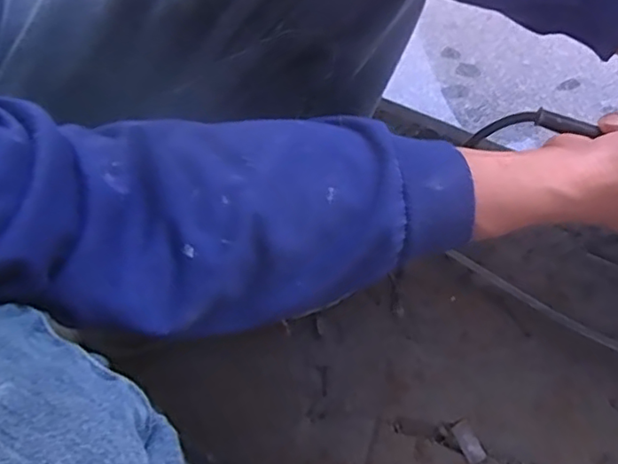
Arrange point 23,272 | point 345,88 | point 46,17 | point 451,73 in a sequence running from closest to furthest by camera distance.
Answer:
point 23,272 < point 46,17 < point 345,88 < point 451,73

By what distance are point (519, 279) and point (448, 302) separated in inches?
3.43

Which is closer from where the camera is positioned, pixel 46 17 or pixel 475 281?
pixel 46 17

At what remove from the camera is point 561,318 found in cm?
61.2

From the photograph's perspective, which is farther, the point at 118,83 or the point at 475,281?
the point at 475,281

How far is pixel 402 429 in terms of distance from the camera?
578 millimetres

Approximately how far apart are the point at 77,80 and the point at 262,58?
0.109 m

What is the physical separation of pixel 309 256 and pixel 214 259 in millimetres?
43

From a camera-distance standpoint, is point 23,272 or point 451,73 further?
point 451,73

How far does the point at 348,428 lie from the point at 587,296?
0.297 metres

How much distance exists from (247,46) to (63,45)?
104 millimetres

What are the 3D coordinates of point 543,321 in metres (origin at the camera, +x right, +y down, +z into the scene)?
(0.255, 0.097, 0.615)

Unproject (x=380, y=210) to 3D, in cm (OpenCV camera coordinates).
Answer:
(3.8, -1.1, 30.0)

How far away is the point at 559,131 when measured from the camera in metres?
0.354

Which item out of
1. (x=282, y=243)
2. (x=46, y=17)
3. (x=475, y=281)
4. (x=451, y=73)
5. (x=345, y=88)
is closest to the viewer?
(x=282, y=243)

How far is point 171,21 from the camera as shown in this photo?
387 mm

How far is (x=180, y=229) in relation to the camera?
284 millimetres

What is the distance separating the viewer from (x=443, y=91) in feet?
1.787

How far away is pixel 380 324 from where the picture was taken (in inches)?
25.69

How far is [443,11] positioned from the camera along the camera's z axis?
60.9 centimetres

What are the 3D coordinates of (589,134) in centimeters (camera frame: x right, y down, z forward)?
(17.7, -6.2, 34.7)

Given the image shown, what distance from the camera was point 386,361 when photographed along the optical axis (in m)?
0.624

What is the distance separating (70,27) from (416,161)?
0.719 ft
